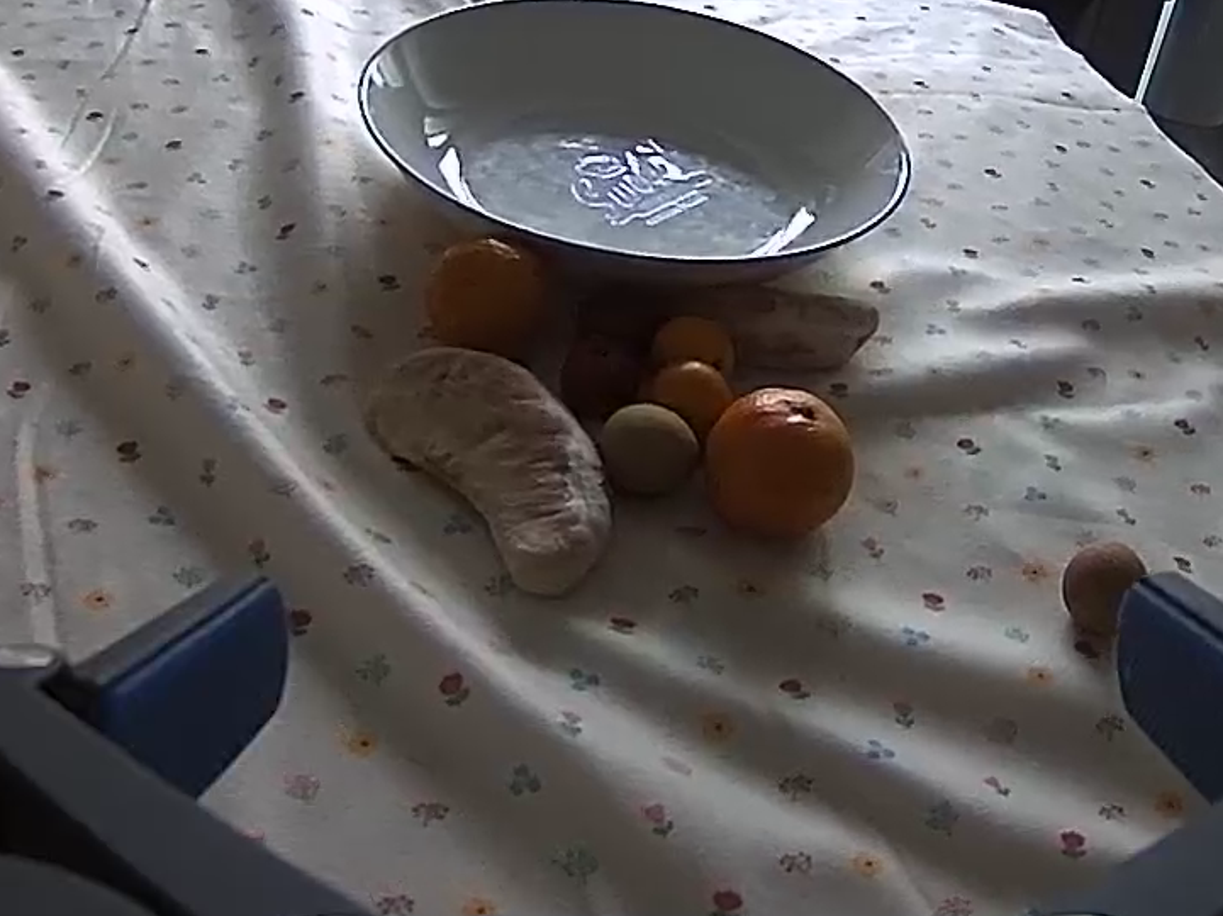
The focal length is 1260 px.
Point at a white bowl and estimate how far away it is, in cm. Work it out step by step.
Pixel: (635, 134)
Endpoints: (359, 94), (908, 176)
Span in the image = √((908 − 359)² + (176 − 94)²) = 555 px
Actual span ≈ 20.8 cm
Distance from the camera = focal length × actual span / span in the image = 1260 × 20.8 / 555 = 47.2 cm
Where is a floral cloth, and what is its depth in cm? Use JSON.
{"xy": [4, 318], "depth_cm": 36.2}
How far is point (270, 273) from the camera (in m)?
0.411
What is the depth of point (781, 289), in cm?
45.8
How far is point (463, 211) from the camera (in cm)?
39.3
